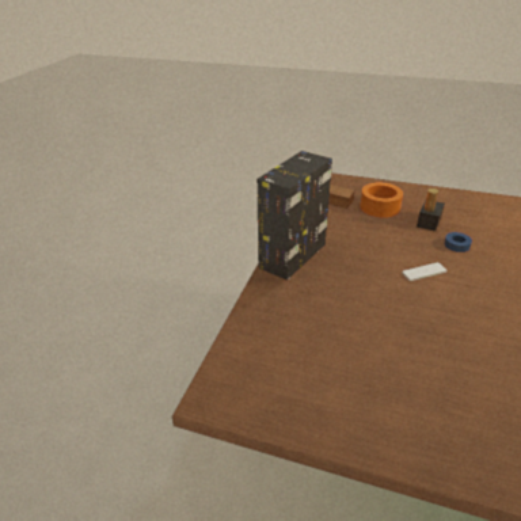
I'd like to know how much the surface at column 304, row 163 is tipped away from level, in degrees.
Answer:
0
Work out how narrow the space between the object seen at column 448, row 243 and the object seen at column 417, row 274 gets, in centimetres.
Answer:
7.3
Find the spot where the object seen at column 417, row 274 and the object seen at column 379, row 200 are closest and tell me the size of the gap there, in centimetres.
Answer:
21.8
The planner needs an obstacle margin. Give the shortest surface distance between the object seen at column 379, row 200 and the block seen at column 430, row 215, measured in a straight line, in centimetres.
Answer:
5.6
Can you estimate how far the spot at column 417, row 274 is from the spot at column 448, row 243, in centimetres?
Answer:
14.7
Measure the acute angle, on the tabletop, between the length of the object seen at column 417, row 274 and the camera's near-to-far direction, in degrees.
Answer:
71
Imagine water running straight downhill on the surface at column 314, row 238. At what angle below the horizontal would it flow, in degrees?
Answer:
90
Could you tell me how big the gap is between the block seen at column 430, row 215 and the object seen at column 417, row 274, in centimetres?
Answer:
14.2
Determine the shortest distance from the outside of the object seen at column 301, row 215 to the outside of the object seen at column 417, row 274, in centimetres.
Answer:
19.3
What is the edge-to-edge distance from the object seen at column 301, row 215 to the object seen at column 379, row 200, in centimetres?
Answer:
19.0
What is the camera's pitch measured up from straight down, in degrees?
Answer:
54
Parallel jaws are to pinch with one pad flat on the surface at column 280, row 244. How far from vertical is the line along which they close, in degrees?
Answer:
90
